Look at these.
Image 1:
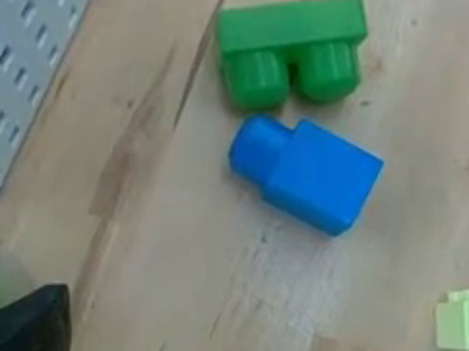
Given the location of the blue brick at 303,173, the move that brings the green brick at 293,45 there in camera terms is 3 millimeters to the right, 54 millimeters down and 12 millimeters back.
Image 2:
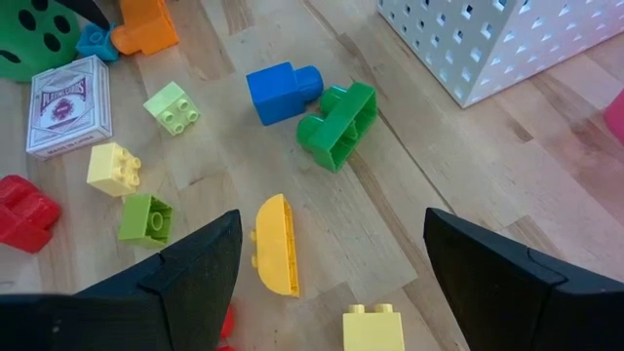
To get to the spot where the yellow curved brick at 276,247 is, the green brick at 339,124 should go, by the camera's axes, 42 millimeters to the left, 81 millimeters down and 30 millimeters back.
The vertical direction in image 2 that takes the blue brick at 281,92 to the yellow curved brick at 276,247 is down.
